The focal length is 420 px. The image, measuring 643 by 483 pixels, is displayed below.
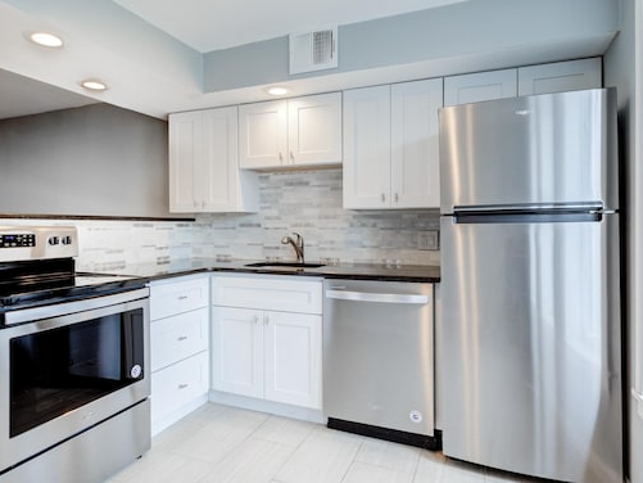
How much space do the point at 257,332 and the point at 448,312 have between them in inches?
47.4

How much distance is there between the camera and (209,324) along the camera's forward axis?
2.77 m

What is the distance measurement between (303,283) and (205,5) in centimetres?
161

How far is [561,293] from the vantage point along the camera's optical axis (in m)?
1.85

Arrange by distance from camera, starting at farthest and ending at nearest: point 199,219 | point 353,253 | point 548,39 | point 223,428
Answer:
1. point 199,219
2. point 353,253
3. point 223,428
4. point 548,39

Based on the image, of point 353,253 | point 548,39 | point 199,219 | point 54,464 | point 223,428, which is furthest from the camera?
point 199,219

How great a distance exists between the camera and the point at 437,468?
2064mm

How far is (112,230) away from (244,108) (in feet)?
4.13

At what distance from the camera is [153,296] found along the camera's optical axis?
2316 mm

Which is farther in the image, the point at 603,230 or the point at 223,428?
the point at 223,428

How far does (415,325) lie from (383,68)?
1.43m

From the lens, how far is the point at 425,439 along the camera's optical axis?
7.34 ft

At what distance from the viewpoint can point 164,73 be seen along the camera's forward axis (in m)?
2.48

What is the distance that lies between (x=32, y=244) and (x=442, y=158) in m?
1.95

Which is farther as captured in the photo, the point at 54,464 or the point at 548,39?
the point at 548,39

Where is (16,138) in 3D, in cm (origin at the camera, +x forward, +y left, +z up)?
(226, 167, 57)

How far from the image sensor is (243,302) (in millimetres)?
2680

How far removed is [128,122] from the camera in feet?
10.3

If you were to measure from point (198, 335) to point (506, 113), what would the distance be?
7.07 ft

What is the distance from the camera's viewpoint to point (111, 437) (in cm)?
194

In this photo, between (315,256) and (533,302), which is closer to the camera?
(533,302)

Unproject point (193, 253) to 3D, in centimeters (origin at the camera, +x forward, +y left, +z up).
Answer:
(362, 112, -11)

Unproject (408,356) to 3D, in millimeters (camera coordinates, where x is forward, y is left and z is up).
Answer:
(2229, -467, -615)
